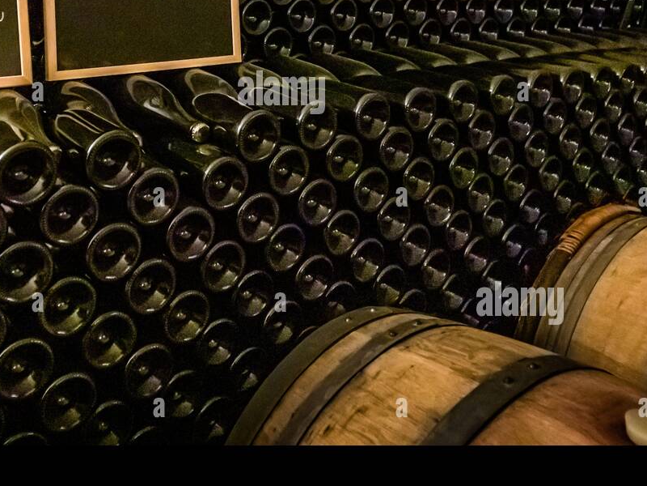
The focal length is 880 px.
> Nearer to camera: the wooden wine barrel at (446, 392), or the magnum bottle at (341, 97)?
Going with the wooden wine barrel.
